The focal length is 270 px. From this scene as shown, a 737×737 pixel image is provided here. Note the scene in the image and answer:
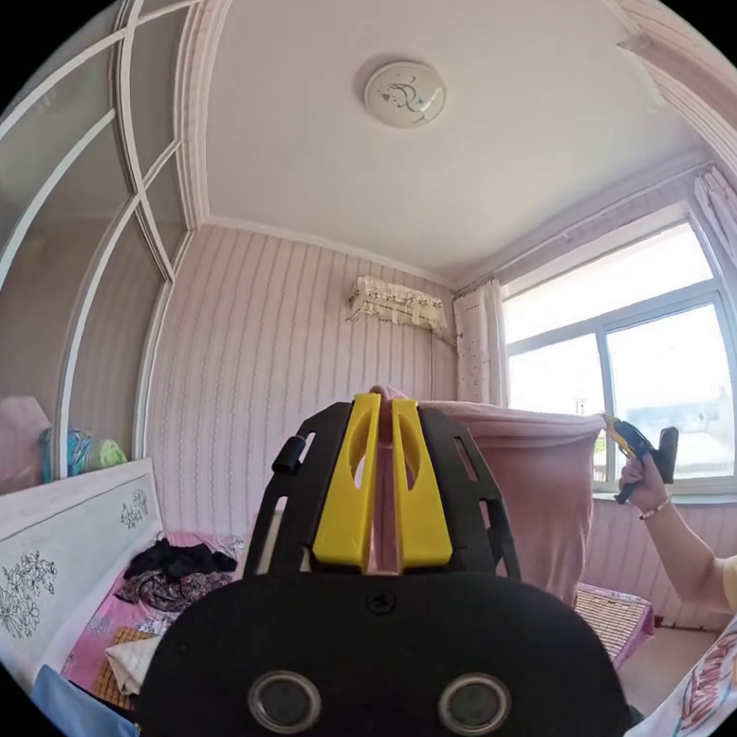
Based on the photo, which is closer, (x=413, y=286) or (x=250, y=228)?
(x=250, y=228)

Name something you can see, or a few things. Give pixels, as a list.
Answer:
- pink long sleeve [541, 497]
- window [635, 374]
- white headboard [37, 563]

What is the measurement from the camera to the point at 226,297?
8.382 feet

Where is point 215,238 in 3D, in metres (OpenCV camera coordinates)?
(-1.754, -1.499, 2.607)

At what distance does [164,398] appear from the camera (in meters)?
2.131

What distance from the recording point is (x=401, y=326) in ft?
10.993

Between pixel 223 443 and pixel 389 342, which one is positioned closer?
pixel 223 443

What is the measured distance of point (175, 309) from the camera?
90.97 inches

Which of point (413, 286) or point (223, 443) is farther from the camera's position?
point (413, 286)

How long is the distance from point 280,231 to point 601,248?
3.764 meters

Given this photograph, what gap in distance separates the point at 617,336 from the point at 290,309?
349.7cm

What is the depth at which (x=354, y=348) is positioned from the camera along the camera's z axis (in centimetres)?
302.7

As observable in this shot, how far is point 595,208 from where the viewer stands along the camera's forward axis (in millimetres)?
1970

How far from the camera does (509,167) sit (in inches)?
76.80

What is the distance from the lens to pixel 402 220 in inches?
109.96

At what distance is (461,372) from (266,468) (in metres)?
2.655

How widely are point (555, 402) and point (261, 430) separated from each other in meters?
3.142

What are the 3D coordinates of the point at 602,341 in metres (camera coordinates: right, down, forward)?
(2.450, -0.339, 2.138)
